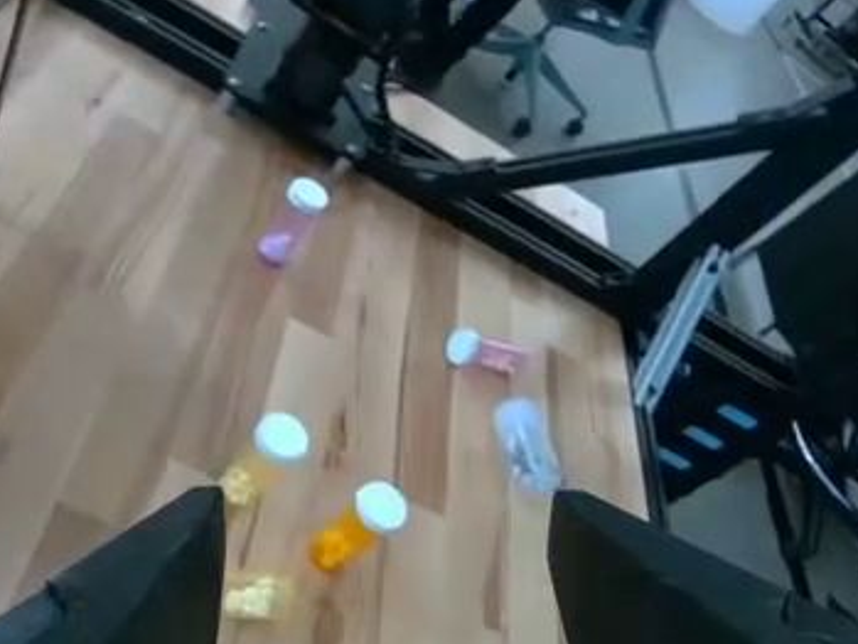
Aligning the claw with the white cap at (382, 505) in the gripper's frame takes 2 centimetres right and 14 centimetres down.
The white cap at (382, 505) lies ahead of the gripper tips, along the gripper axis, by 27 centimetres.
